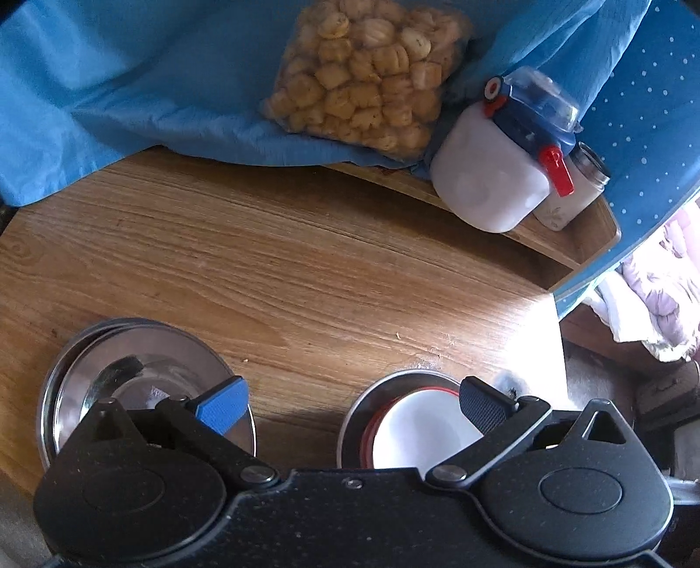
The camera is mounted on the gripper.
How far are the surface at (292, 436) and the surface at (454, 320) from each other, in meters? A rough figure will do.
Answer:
0.20 meters
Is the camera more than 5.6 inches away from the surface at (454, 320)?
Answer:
Yep
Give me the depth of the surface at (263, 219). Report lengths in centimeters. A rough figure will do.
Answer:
32 centimeters
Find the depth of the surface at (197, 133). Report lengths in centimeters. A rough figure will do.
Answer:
27 centimeters
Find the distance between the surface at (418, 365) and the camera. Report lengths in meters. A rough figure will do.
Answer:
0.30 meters
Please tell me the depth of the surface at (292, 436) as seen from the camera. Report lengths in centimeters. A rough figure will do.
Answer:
24 centimeters
